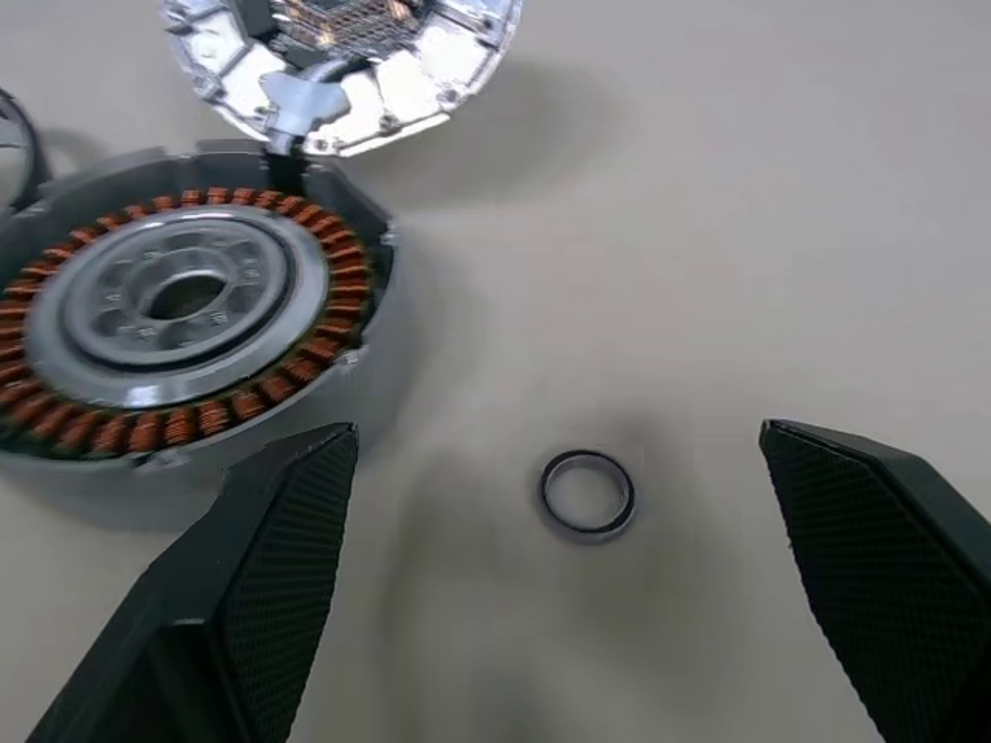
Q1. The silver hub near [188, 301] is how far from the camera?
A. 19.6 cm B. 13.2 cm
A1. B. 13.2 cm

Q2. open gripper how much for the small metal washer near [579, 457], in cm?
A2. 1.9 cm

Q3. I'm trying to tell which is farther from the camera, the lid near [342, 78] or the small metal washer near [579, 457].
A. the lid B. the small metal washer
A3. A. the lid

